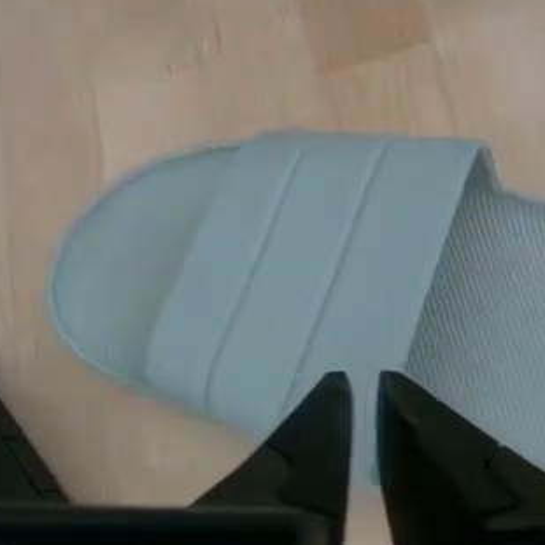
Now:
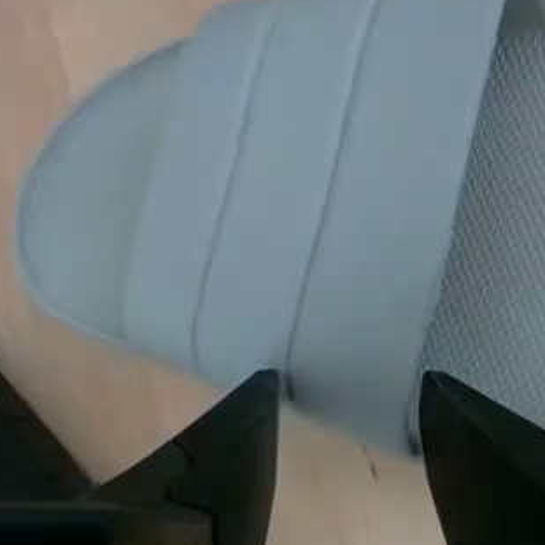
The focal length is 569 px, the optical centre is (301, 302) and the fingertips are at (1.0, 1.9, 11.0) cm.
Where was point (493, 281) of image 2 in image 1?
[443, 369]
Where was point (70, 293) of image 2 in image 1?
[94, 338]
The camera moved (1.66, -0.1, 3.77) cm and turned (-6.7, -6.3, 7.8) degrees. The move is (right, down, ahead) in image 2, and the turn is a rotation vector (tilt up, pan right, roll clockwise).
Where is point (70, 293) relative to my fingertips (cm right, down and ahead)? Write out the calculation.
Match in image 1: (94, 338)
Lens distortion: small
With the camera's turn undone = (94, 338) rotated by (6.7, 6.3, -7.8) degrees = (165, 294)
Disparity in x = 165 - 70 = 95 px
Pixels from centre = 165 - 301 = -136 px
Depth = (focal length * move right - pixels from centre * move ahead) / disparity = (569 * 1.66 - (-136) * 3.77) / 95 = (944.54 - (-512.72)) / 95 = 1457.26 / 95 = 15.3 cm
Right of the camera = (x - centre x) * depth / focal length = (70 - 301) * 15.3 / 569 = -6.2 cm
Down from the camera = (y - centre y) * depth / focal length = (293 - 302) * 15.3 / 569 = -0.2 cm
From the fingertips = (right, down, depth) - fingertips = (-6.2, -0.2, 15.3) - (1.0, 1.9, 11.0) = (-7.2, -2.1, 4.3) cm
Would closing now pinch that exact spot? no
